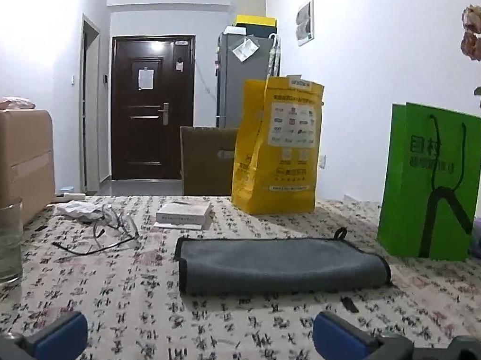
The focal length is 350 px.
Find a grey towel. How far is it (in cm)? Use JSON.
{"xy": [278, 265], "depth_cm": 46.1}
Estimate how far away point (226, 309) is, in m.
0.400
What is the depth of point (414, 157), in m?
0.514
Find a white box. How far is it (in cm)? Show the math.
Pixel: (182, 215)
Edges: (158, 210), (210, 215)
Size in the image = √((210 − 158)² + (215 − 210)²) = 52 px
Physical size ≈ 10.7 cm
Depth = focal length × physical size / size in the image = 350 × 10.7 / 52 = 72.0 cm
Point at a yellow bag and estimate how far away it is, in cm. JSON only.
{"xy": [275, 148], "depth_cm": 72.8}
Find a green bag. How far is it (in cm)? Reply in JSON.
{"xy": [430, 177], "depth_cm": 51.4}
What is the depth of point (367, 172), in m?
1.594
